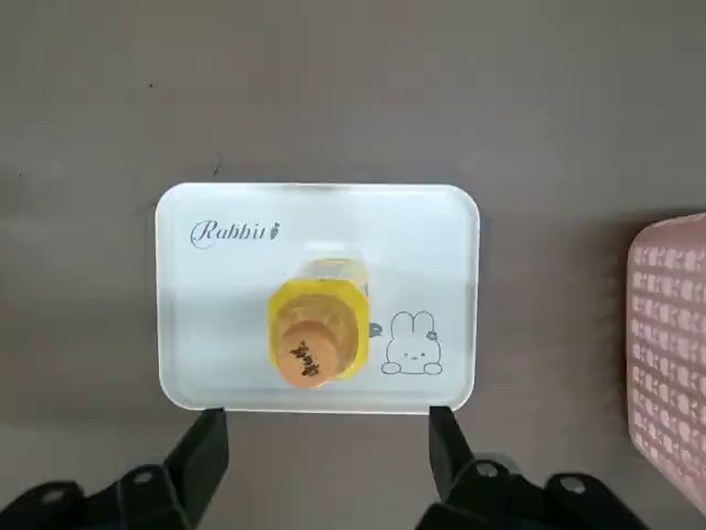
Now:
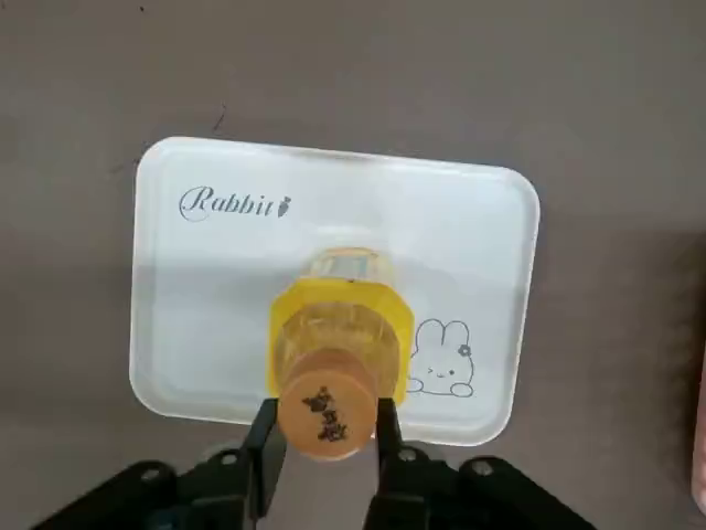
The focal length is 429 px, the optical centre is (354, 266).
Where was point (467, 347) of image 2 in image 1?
[433, 332]
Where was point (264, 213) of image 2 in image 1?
[259, 237]
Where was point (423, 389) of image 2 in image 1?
[400, 370]
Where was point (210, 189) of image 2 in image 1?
[214, 222]
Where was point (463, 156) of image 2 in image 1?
[415, 178]
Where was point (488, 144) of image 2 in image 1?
[434, 167]
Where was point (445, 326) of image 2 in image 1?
[413, 316]
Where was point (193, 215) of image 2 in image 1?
[202, 244]
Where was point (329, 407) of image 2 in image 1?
[307, 354]
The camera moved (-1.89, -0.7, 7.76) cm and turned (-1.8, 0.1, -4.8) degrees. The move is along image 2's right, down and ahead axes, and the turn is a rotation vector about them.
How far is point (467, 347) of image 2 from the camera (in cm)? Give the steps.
In image 1: (433, 332)
Lens distortion: small
Corrected for the turn = (433, 332) rotated by (1.8, -0.1, 4.8) degrees = (427, 325)
Parallax in x = 427 - 467 = -40 px
Pixels from centre = 427 - 354 = 73 px
Depth = (focal length * move right - pixels from centre * move ahead) / parallax = (429 * (-1.89) - 73 * 7.76) / (-40) = (-810.81 - 566.48) / (-40) = -1377.29 / (-40) = 34.4 cm
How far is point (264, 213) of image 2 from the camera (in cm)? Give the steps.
In image 1: (259, 237)
Lens distortion: small
Corrected for the turn = (259, 237) rotated by (1.8, -0.1, 4.8) degrees = (261, 216)
Parallax in x = 261 - 264 = -3 px, too small to triangulate
Depth ~ 33.3 cm
